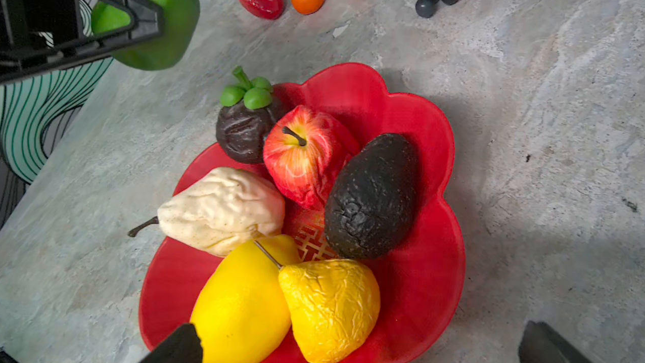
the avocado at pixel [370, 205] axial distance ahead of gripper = 4.1 in
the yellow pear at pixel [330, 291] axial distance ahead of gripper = 3.0 in
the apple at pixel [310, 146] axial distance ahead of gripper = 5.7 in
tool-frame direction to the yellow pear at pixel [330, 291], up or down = down
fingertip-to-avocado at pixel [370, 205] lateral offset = right by 0.3 in
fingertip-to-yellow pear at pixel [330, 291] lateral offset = left by 0.6 in
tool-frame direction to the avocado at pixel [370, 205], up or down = down
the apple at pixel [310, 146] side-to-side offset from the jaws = left by 1.2 in
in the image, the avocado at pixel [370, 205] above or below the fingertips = above
